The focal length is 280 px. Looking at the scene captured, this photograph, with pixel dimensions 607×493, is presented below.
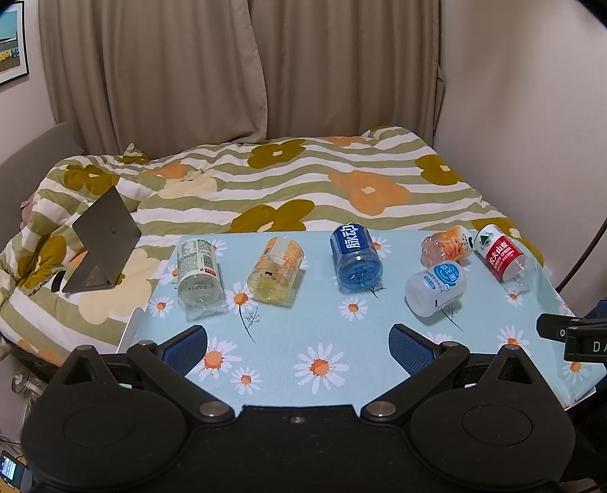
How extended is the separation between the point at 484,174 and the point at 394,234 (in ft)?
2.913

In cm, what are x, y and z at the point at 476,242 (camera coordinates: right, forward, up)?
(32.1, 43.5, 3.7)

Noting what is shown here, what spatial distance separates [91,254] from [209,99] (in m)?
1.014

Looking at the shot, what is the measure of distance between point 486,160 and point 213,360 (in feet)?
4.120

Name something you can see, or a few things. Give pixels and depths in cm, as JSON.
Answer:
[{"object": "blue cup", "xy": [356, 253], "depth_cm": 37.5}, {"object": "green-label cup", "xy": [198, 271], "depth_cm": 35.8}, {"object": "open laptop", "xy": [101, 243], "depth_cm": 64.3}, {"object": "orange cup", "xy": [448, 247], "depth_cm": 38.8}, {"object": "white cup", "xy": [435, 287], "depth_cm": 32.8}, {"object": "flowered striped quilt", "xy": [288, 182], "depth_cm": 97.0}]

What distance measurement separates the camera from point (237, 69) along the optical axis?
1097mm

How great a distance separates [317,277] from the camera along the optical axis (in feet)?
1.398

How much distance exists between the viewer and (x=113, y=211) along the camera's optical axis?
0.731 meters

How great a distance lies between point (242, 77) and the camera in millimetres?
1111

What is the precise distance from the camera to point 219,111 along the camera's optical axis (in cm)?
125.4

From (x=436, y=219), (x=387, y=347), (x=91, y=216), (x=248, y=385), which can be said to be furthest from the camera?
(x=436, y=219)

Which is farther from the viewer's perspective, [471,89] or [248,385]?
[471,89]

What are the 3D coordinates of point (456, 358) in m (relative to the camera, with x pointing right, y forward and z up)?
(0.055, 0.083, -0.033)

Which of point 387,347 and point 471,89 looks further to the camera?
point 471,89

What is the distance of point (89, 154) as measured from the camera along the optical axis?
129.2cm

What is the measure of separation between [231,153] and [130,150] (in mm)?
740

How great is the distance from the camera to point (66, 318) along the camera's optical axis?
0.598 m

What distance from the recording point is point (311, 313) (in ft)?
1.243
